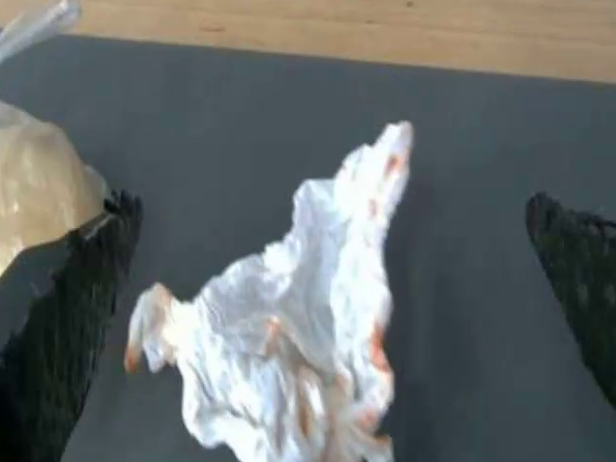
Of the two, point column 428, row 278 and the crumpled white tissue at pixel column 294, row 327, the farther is point column 428, row 278.
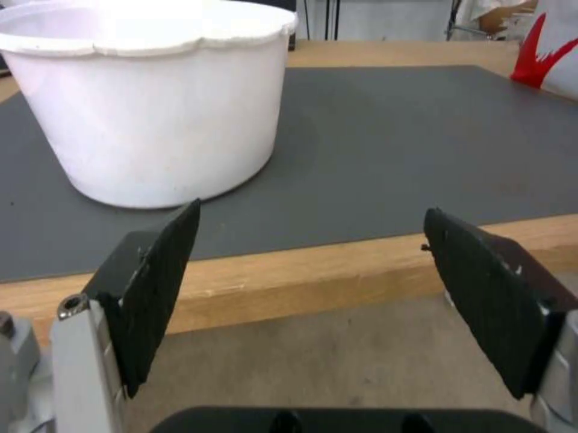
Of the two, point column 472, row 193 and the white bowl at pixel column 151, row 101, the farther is point column 472, row 193.
